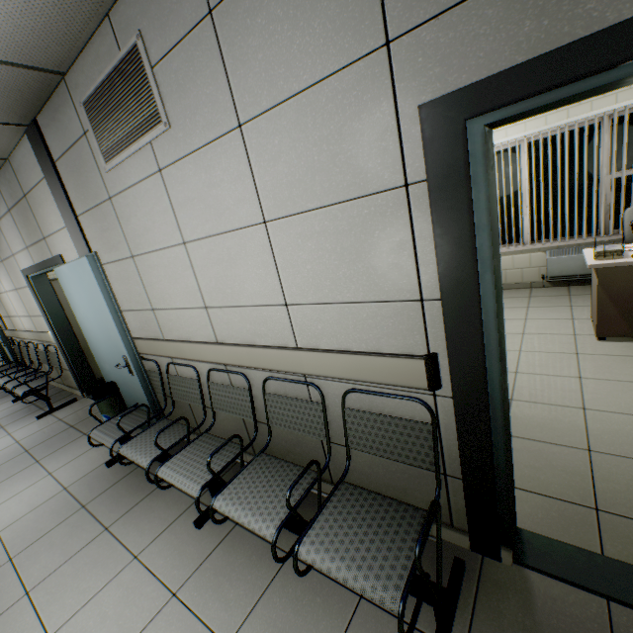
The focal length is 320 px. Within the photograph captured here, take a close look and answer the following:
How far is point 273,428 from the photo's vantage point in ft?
8.09

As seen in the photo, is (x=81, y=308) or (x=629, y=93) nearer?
(x=81, y=308)

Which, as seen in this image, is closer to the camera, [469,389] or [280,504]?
[469,389]

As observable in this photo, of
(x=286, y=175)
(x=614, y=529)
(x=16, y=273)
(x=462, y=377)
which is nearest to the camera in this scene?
(x=462, y=377)

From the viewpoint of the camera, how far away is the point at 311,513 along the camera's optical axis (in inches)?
86.4

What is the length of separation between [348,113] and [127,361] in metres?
2.95

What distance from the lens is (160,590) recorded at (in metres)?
1.92

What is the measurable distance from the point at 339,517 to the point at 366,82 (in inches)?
77.0

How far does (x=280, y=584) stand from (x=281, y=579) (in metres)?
0.03

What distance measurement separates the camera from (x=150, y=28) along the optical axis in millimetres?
1731

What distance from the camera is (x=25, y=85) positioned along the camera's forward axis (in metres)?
2.32

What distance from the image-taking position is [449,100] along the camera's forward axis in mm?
1083

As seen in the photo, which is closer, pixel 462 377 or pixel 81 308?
pixel 462 377

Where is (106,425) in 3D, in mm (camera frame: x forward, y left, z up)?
(3119, 2071, -1077)

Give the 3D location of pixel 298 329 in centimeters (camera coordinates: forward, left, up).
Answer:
(192, 11, -8)

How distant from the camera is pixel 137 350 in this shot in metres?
3.04

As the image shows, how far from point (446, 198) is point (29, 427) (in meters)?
6.19

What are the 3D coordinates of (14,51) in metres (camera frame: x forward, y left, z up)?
(1.97, 1.88, 1.65)

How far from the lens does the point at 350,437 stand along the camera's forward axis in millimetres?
1854

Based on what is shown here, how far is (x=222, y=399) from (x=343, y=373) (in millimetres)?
1260

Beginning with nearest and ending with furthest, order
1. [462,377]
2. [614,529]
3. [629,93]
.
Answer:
[462,377] < [614,529] < [629,93]

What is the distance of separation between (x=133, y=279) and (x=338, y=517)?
259 centimetres

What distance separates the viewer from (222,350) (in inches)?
94.3
